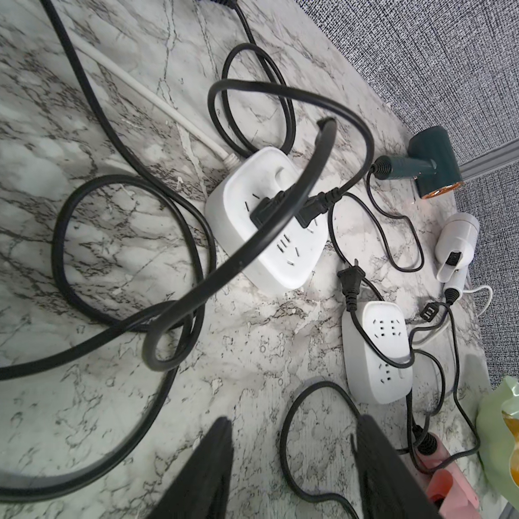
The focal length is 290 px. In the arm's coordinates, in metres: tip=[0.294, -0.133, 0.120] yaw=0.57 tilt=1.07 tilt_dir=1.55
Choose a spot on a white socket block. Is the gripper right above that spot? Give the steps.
White socket block: pixel (279, 273)
Going straight down, the gripper lands at: (289, 428)
Error right in the picture ≈ 0.065 m (measured parallel to the ground, though from here the point appears left of the landing spot)
Error up in the picture ≈ 0.082 m
Picture right, in the arm's axes = (cos(yaw), sin(yaw)) = (cos(0.57), sin(0.57)) = (0.842, 0.540)
Picture up, in the arm's axes = (-sin(yaw), cos(yaw)) = (-0.540, 0.842)
Move = error right × picture right + error up × picture up = 0.065 × (0.842, 0.540) + 0.082 × (-0.540, 0.842) = (0.010, 0.104) m
Goal = tip + move = (0.294, -0.133) + (0.010, 0.104) = (0.304, -0.029) m
Distance to move = √(0.010² + 0.104²) = 0.104 m
Lined up (within 0.02 m)? 0.104 ≥ 0.02, so no
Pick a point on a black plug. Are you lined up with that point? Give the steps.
Black plug: pixel (351, 276)
Going straight down, the gripper lands at: (289, 428)
Error right in the picture ≈ 0.175 m
Error up in the picture ≈ 0.106 m
Picture right, in the arm's axes = (cos(yaw), sin(yaw)) = (cos(0.57), sin(0.57)) = (0.842, 0.540)
Picture up, in the arm's axes = (-sin(yaw), cos(yaw)) = (-0.540, 0.842)
Move = error right × picture right + error up × picture up = 0.175 × (0.842, 0.540) + 0.106 × (-0.540, 0.842) = (0.090, 0.184) m
Goal = tip + move = (0.294, -0.133) + (0.090, 0.184) = (0.384, 0.051) m
Distance to move = √(0.090² + 0.184²) = 0.205 m
Lined up (within 0.02 m)? 0.205 ≥ 0.02, so no
